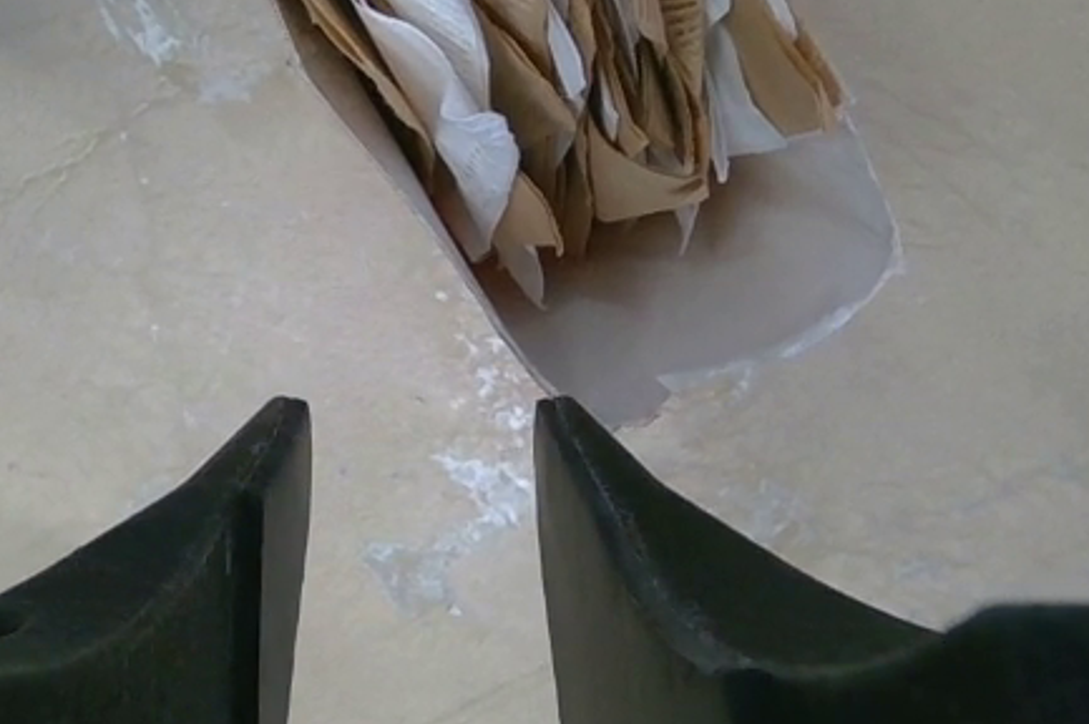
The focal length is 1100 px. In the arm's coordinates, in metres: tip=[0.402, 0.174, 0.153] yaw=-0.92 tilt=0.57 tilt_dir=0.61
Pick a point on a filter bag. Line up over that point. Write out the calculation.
Filter bag: pixel (755, 270)
Going straight down, the gripper lands at: (413, 183)
Error right in the image ≈ 0.051 m
Error up in the image ≈ 0.013 m (as if seen from straight overhead; perspective puts the point's pixel below the landing spot)
Image right, in the arm's axes = (cos(yaw), sin(yaw)) = (cos(-0.92), sin(-0.92)) = (0.606, -0.796)
Image up, in the arm's axes = (-sin(yaw), cos(yaw)) = (0.796, 0.606)
Move = error right * image right + error up * image up = 0.051 * (0.606, -0.796) + 0.013 * (0.796, 0.606) = (0.041, -0.033) m
Target = tip + move = (0.402, 0.174) + (0.041, -0.033) = (0.443, 0.141) m
Distance to move = sqrt(0.041^2 + (-0.033)^2) = 0.053 m
Lined up to begin with (within 0.02 m)? 0.053 >= 0.02, so no
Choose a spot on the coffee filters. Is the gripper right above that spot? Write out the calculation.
Coffee filters: pixel (529, 6)
Going straight down, the gripper lands at: (413, 183)
Error right in the image ≈ 0.013 m
Error up in the image ≈ 0.053 m
Image right, in the arm's axes = (cos(yaw), sin(yaw)) = (cos(-0.92), sin(-0.92)) = (0.606, -0.796)
Image up, in the arm's axes = (-sin(yaw), cos(yaw)) = (0.796, 0.606)
Move = error right * image right + error up * image up = 0.013 * (0.606, -0.796) + 0.053 * (0.796, 0.606) = (0.050, 0.022) m
Target = tip + move = (0.402, 0.174) + (0.050, 0.022) = (0.452, 0.196) m
Distance to move = sqrt(0.050^2 + 0.022^2) = 0.055 m
Lined up (within 0.02 m)? 0.055 >= 0.02, so no
